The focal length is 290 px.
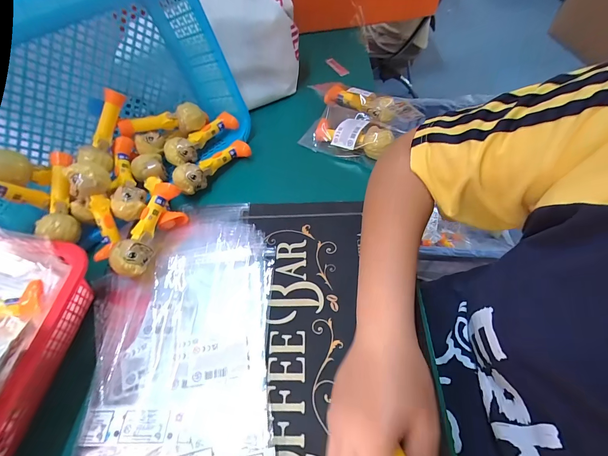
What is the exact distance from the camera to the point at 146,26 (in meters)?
0.411

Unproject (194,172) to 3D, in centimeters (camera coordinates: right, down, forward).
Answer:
(-15.4, -7.8, 40.6)

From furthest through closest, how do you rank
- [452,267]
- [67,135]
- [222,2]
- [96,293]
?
[452,267], [222,2], [67,135], [96,293]

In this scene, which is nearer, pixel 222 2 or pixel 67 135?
pixel 67 135

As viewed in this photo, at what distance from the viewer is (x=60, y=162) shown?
37.2 centimetres

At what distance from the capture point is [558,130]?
0.205 metres

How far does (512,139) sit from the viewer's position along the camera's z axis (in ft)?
0.750

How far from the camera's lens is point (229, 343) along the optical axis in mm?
306

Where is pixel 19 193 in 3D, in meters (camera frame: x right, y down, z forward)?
(-0.342, -0.042, 0.345)

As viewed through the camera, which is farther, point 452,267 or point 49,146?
point 452,267

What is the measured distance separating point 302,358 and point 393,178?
0.220 metres

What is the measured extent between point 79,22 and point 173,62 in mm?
118

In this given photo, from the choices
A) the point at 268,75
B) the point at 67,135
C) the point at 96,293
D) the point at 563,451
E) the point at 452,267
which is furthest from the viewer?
the point at 452,267

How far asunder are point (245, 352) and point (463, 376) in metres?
0.222

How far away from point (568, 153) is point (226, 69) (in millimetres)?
422

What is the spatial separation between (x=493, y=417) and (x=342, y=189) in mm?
333

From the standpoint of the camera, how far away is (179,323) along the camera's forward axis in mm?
315

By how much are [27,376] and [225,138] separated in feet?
1.256

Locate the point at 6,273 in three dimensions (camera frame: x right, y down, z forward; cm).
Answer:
(-32.6, 5.0, 31.5)

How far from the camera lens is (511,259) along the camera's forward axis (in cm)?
24.7

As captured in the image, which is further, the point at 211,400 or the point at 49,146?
the point at 49,146

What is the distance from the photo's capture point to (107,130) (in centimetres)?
39.2

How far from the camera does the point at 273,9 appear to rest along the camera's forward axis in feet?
1.575
